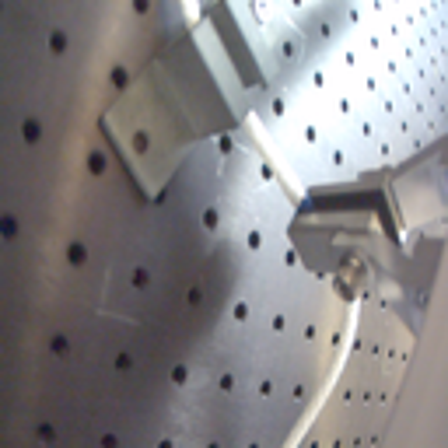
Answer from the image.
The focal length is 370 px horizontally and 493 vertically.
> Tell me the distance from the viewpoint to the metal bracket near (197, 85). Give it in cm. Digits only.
12.3
